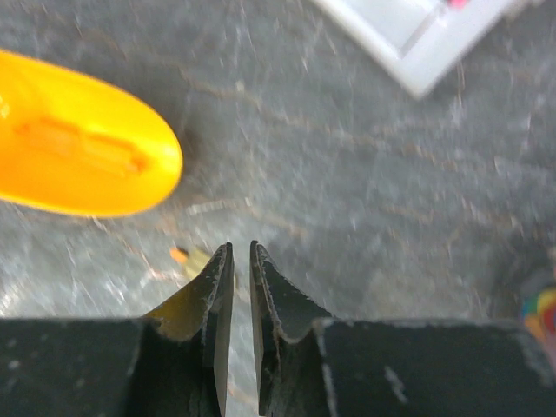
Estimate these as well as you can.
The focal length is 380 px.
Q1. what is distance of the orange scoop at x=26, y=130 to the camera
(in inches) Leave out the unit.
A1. 6.5

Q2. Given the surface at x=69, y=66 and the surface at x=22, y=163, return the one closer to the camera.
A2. surface at x=22, y=163

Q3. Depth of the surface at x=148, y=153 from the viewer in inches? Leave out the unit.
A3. 6.5

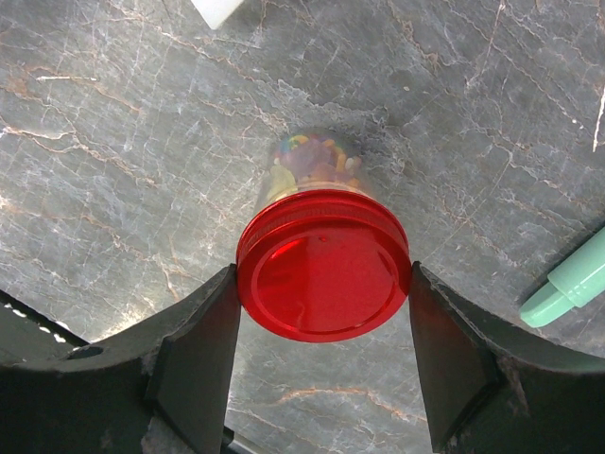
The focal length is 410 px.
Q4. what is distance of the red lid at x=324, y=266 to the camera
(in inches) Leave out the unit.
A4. 5.5

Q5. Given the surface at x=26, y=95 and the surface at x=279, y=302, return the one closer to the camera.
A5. surface at x=279, y=302

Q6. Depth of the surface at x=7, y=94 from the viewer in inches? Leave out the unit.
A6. 9.8

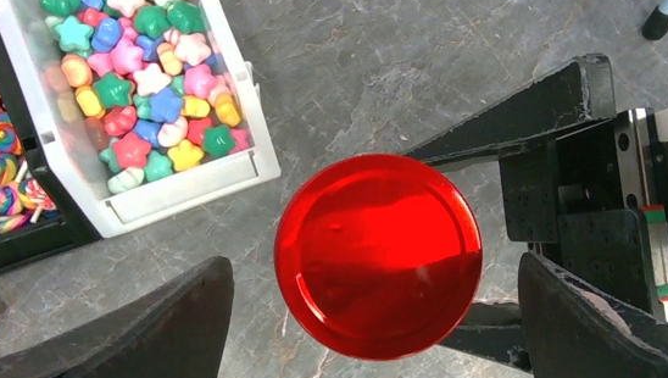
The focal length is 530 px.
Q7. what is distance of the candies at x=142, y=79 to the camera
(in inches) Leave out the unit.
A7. 14.3

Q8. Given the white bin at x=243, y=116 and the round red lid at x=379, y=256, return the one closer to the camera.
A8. round red lid

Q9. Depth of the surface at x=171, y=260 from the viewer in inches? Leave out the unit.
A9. 14.9

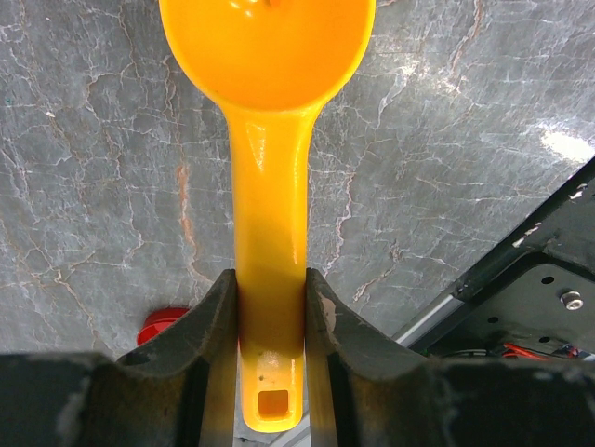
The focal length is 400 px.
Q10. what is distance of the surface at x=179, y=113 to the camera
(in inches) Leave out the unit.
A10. 6.9

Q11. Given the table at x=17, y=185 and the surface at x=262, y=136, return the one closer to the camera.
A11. surface at x=262, y=136

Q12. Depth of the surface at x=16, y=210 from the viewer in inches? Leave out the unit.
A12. 8.6

